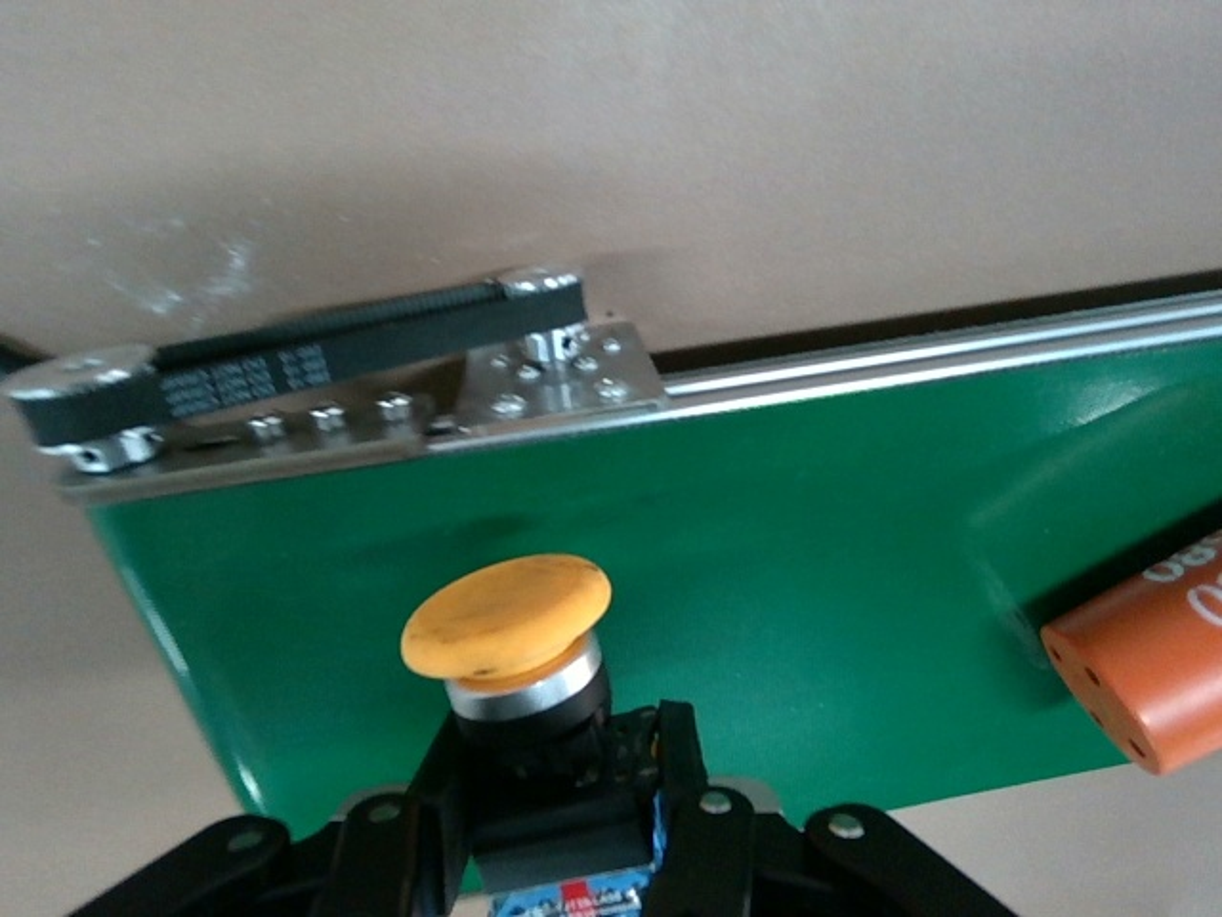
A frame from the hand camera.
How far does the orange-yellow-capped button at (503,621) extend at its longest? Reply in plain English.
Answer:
My estimate is 3.8 cm.
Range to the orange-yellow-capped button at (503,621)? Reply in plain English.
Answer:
Its depth is about 12.5 cm.
